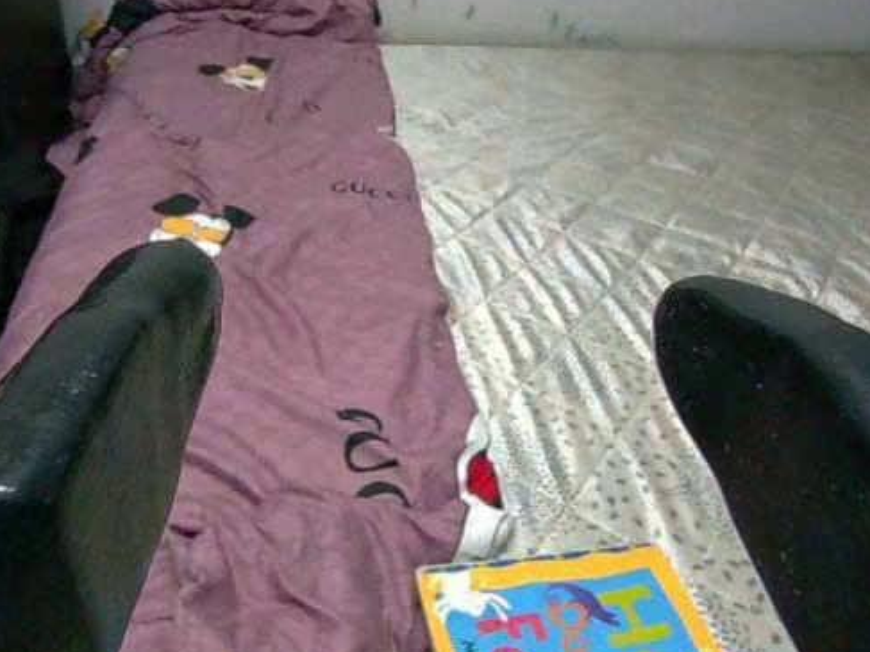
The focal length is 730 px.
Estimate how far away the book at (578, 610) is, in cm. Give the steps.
Real size ≈ 18.5 cm
Opposite edges: (424, 610), (695, 610)
Size in the image = 695 − 424 = 271 px
Distance = focal length × real size ÷ size in the image = 730 × 18.5 ÷ 271 = 49.8 cm
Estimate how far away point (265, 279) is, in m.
0.730
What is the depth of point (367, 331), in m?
0.670
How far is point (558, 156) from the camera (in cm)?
106.7
